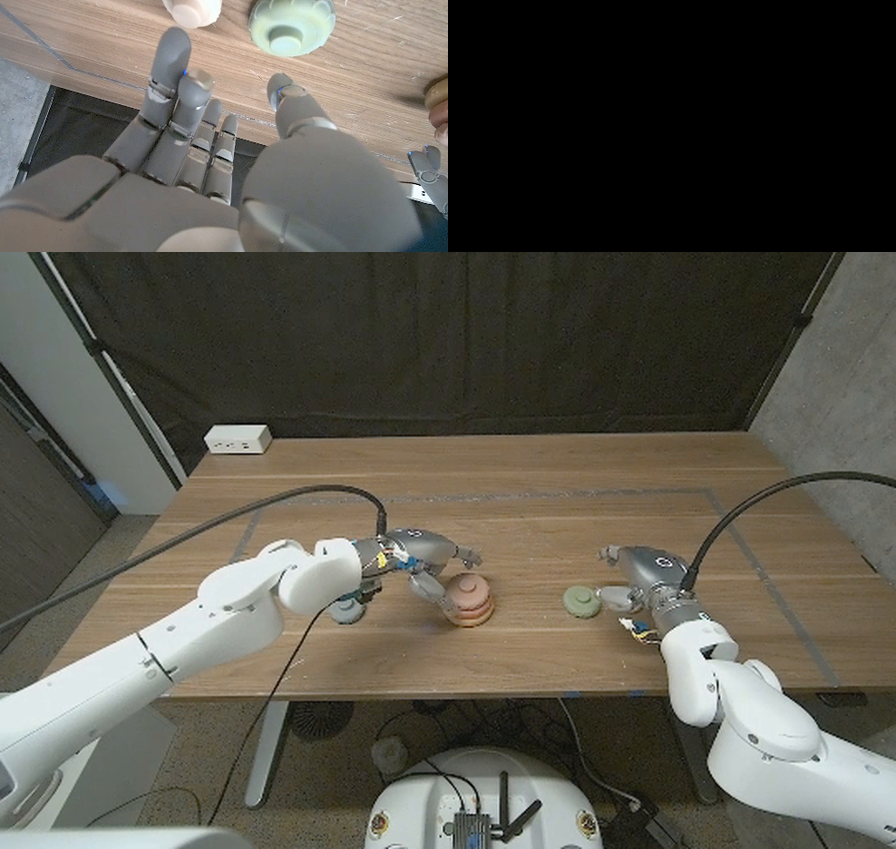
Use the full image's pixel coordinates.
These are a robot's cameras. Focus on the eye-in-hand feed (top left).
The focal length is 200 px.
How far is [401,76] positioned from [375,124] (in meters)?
0.149

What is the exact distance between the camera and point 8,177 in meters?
0.564

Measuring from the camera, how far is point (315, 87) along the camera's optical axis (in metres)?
0.284

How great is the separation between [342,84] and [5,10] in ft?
1.500

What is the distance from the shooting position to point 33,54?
39.8 cm

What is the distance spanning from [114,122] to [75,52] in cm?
35.6

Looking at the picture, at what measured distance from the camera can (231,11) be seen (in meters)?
0.188

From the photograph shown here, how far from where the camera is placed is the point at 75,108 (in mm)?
654

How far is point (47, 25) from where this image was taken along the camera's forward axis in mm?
276

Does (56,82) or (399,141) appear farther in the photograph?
(56,82)

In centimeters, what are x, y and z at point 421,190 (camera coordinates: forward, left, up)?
(76.0, -67.1, -21.0)

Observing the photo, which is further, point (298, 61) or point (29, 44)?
point (29, 44)

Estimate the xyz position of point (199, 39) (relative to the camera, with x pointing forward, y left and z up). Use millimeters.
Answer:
(235, 30, 91)

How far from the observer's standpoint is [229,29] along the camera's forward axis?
210 millimetres

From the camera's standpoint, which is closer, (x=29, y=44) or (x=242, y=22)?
(x=242, y=22)

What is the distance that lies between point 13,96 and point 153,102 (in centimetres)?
71.8

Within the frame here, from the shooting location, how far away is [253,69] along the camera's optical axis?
0.892ft

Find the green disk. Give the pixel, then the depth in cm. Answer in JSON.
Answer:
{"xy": [291, 15], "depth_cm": 15.6}
